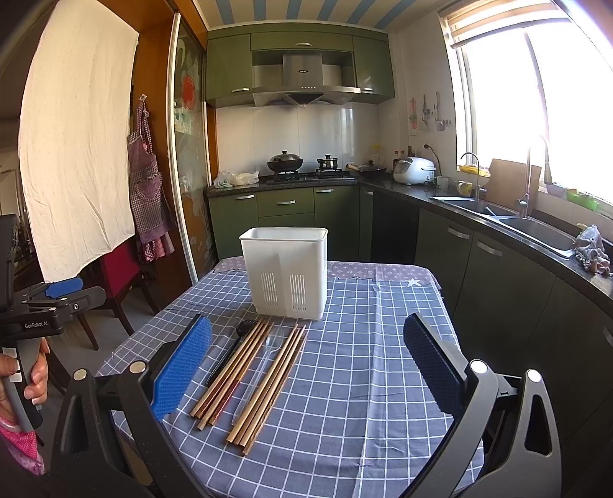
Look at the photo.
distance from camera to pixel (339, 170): 2.10 m
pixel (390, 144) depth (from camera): 2.08 m
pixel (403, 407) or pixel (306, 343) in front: pixel (403, 407)
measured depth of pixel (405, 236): 1.30 m
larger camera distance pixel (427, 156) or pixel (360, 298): pixel (427, 156)
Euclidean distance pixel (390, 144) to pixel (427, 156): 0.53 m
